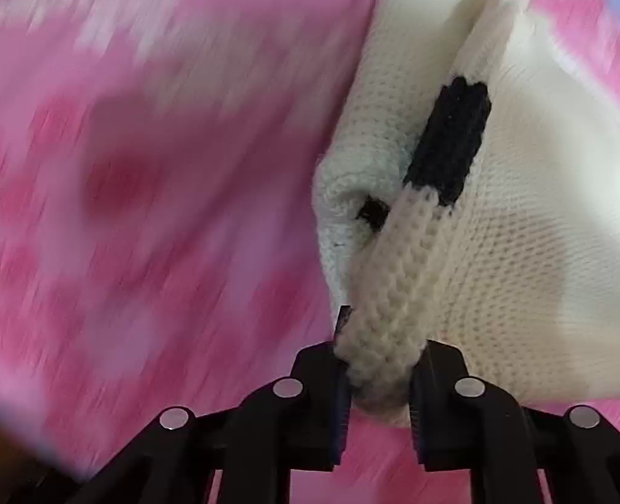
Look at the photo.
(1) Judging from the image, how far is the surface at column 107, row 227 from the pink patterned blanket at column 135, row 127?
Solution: 4.7 centimetres
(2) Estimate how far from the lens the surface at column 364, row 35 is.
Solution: 18.2 centimetres
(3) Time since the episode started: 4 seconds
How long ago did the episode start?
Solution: 4 seconds
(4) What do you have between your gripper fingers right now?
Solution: A cream knitted fabric edge
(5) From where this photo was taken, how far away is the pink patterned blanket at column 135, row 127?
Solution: 15.6 centimetres
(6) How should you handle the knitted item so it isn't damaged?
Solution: Grip gently and avoid snagging the yarn
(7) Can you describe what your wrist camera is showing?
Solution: Two black gripper fingers are pinching the edge of a cream knitted item with a dark band on it. It lies over a pink patterned fabric that fills most of the background.
